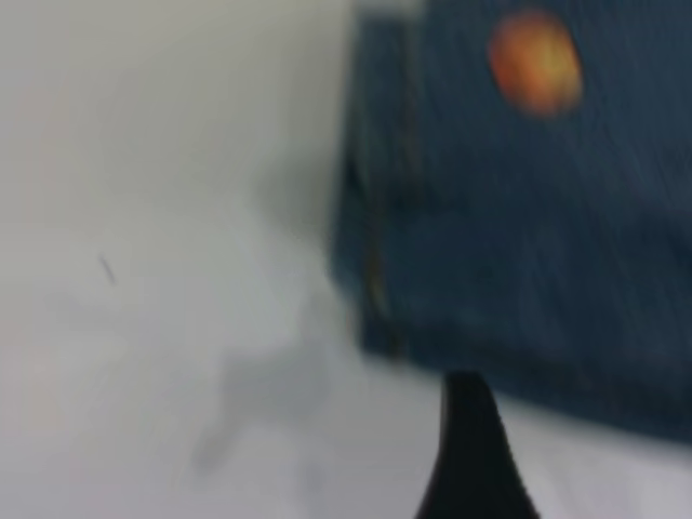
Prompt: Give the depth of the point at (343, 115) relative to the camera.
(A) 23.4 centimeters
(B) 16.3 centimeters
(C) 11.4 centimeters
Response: (A) 23.4 centimeters

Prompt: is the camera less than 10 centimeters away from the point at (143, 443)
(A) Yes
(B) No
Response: (B) No

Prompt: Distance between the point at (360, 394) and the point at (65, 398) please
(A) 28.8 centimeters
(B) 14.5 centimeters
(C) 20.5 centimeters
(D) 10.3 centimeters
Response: (D) 10.3 centimeters

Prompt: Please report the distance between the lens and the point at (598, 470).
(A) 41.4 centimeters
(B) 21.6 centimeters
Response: (B) 21.6 centimeters

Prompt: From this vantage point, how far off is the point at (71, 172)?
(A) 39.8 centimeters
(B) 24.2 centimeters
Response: (B) 24.2 centimeters

